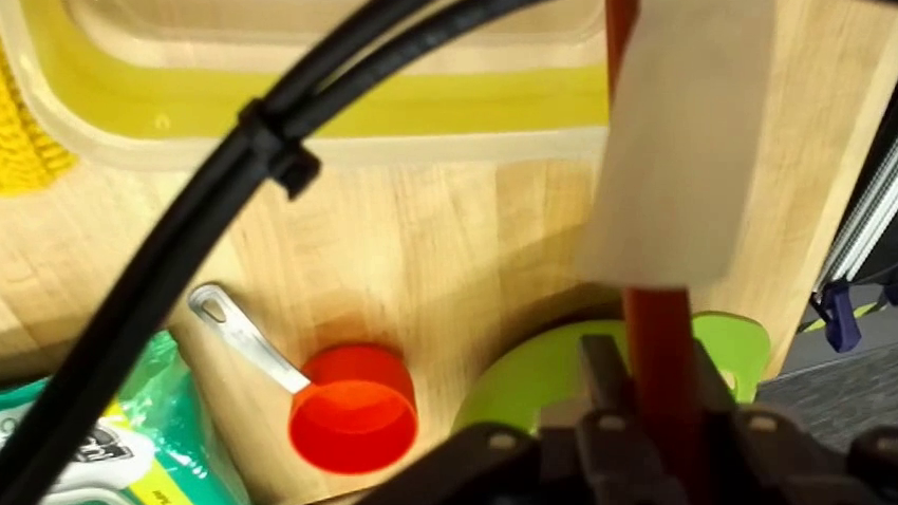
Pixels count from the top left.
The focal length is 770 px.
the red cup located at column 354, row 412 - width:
7.2 centimeters
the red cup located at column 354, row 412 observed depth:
46.3 centimeters
